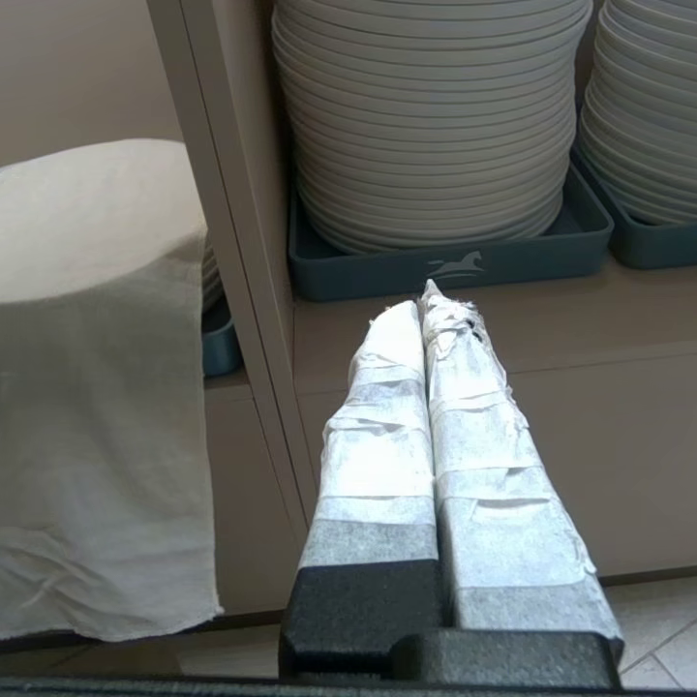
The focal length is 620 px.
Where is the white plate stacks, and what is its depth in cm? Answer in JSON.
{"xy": [427, 117], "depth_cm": 42.4}
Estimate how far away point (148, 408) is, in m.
0.44
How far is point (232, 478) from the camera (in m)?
0.52
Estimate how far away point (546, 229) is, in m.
0.53
